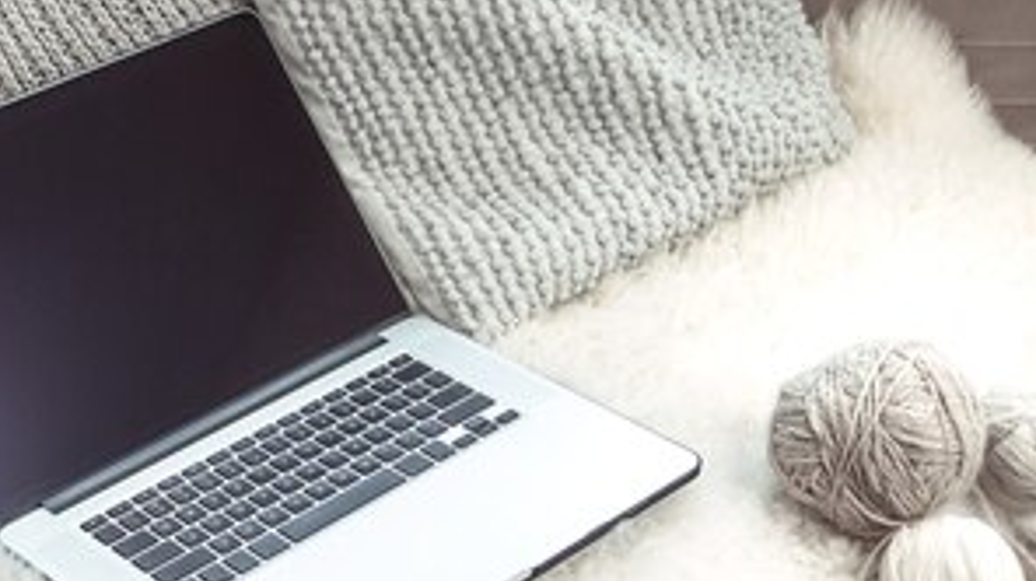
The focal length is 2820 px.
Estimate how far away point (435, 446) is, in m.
1.568
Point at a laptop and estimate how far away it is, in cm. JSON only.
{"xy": [218, 383], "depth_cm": 160.0}
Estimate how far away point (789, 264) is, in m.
1.716
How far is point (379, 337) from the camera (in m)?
1.653
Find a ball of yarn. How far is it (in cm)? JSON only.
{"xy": [876, 435], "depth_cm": 151.6}
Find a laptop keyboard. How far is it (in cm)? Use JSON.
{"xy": [295, 477], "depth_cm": 155.3}
